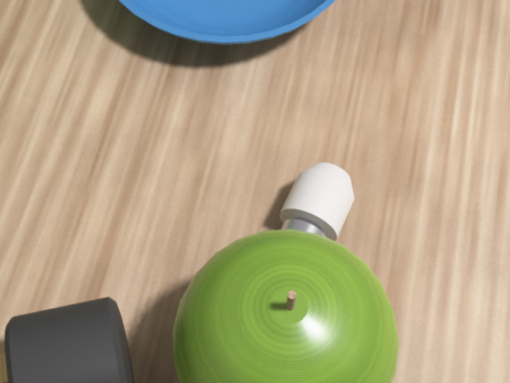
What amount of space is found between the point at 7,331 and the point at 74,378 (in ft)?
0.09

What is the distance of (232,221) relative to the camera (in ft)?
1.15

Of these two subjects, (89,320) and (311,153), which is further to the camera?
(311,153)

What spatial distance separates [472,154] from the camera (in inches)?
14.41

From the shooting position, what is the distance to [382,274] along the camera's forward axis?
0.34 m

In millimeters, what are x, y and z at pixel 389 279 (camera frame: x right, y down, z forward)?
(52, 34, 340)

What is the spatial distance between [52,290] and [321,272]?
0.392 feet

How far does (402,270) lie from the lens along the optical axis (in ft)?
1.12

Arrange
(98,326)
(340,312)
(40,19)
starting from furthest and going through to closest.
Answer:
(40,19), (98,326), (340,312)

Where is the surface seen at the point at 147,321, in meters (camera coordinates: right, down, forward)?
(-0.041, 0.049, 0.331)

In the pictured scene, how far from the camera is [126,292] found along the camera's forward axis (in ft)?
1.10

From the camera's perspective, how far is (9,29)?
0.39 m

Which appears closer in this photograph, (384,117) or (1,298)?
(1,298)

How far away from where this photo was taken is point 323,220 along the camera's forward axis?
1.072 feet

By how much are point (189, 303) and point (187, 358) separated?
0.02m

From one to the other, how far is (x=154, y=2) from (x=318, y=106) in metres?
0.09

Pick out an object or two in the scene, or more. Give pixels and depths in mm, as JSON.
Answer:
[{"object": "plug", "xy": [319, 201], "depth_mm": 328}]

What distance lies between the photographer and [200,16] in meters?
0.39
